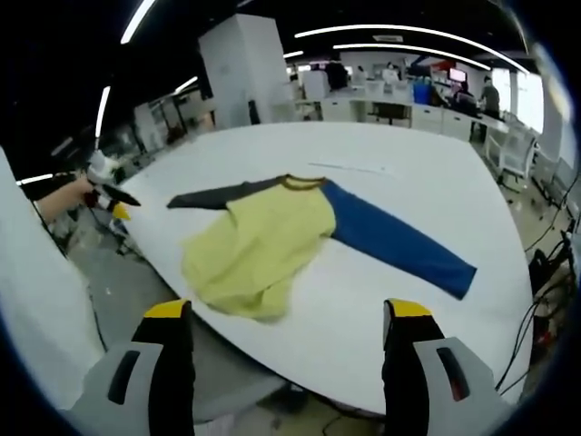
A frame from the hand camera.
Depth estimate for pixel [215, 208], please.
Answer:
0.560 m
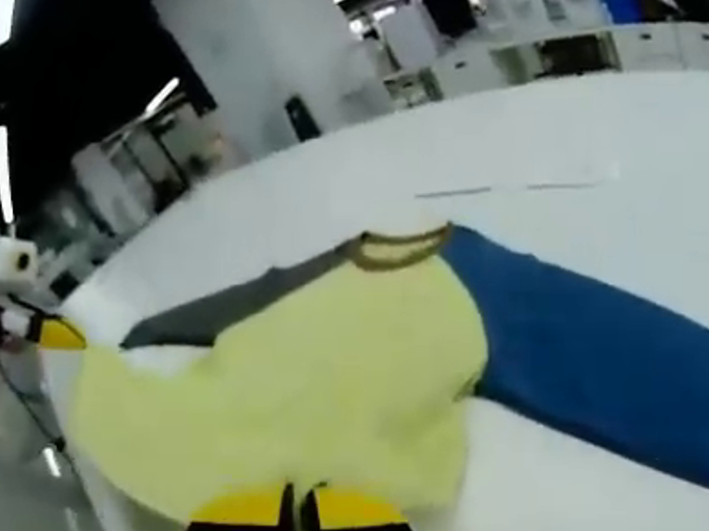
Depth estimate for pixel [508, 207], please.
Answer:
0.433 m
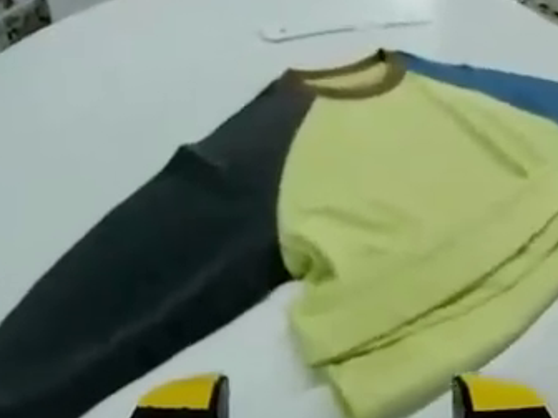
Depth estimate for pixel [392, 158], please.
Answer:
0.262 m
